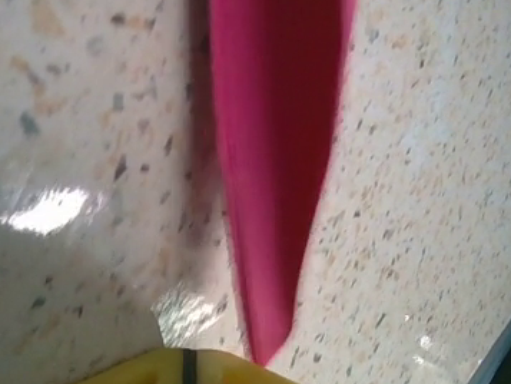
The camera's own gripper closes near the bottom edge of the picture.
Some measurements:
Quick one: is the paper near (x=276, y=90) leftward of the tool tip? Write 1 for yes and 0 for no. 0
